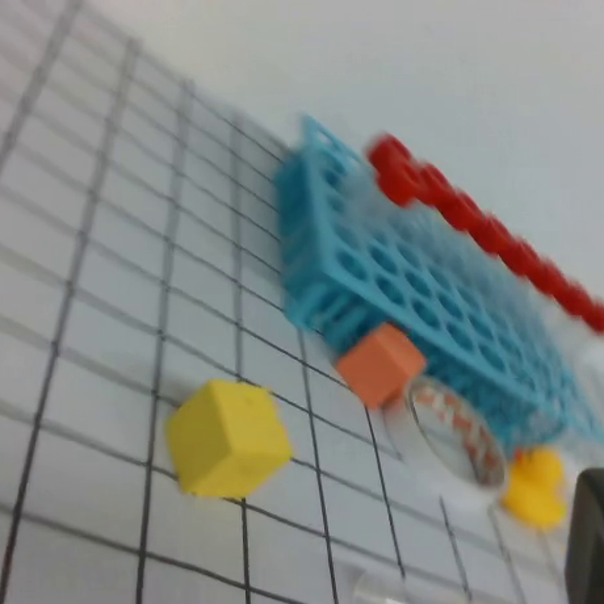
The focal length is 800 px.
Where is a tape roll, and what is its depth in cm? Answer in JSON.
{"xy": [444, 440], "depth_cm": 51.8}
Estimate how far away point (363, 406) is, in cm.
47.7
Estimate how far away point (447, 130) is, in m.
0.670
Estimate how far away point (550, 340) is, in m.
0.637
